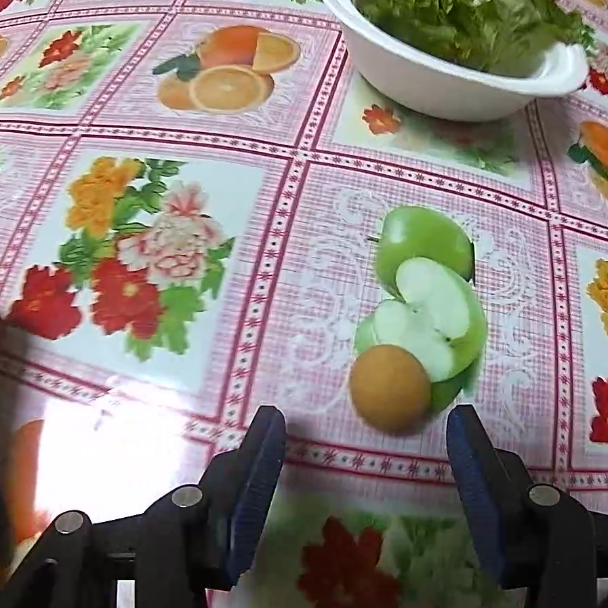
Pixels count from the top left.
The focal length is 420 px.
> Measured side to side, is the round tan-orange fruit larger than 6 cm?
no
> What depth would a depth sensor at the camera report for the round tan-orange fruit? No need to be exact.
12 cm
